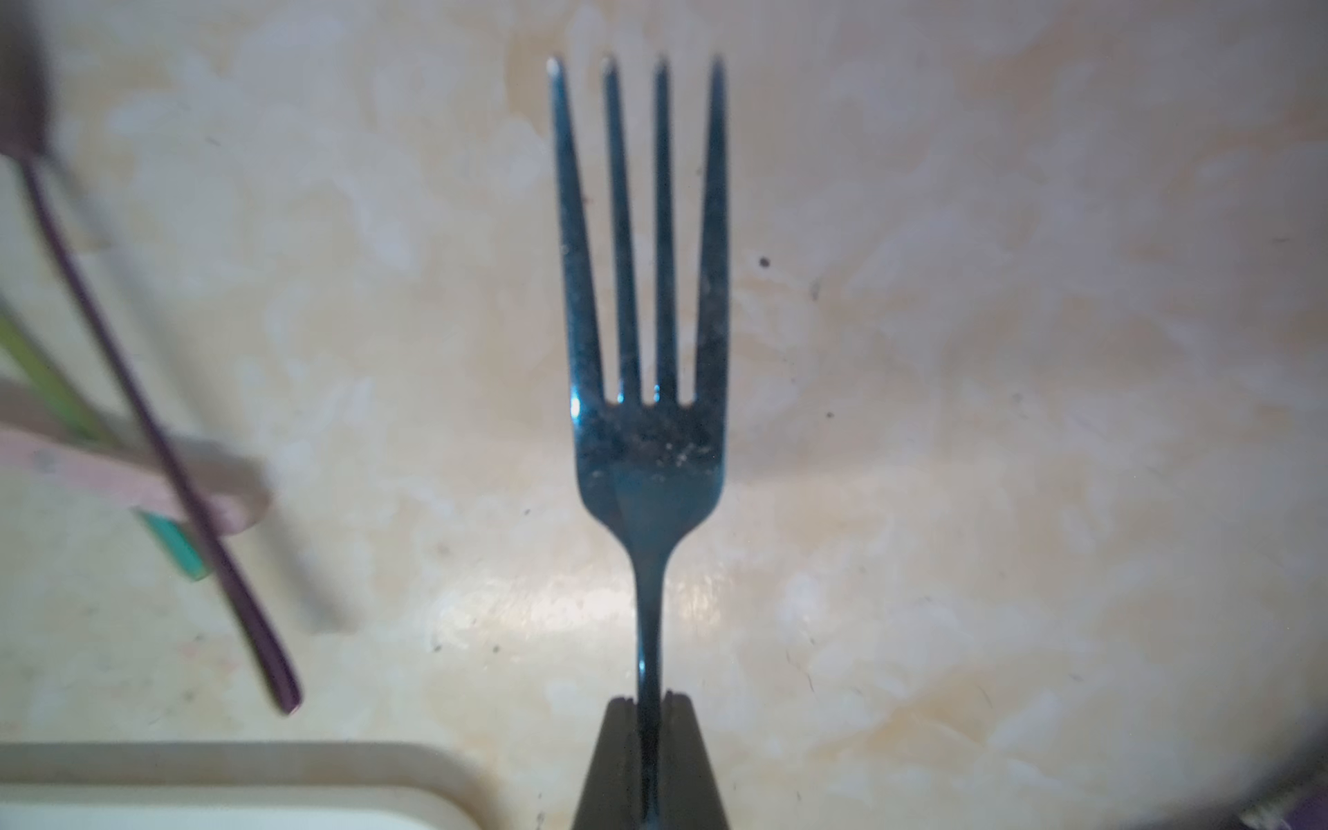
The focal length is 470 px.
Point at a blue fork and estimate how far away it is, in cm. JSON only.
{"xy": [647, 447], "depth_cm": 9.0}
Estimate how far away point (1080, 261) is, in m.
0.108
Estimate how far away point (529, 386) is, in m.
0.126
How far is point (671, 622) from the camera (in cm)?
14.1
